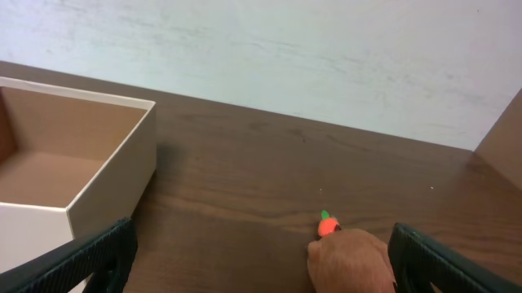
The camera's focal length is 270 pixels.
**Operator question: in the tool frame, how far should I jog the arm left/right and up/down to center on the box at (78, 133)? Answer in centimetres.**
left 23.2 cm / down 5.5 cm

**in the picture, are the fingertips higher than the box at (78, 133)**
no

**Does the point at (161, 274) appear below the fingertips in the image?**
yes

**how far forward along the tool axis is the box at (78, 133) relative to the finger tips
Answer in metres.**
0.238 m

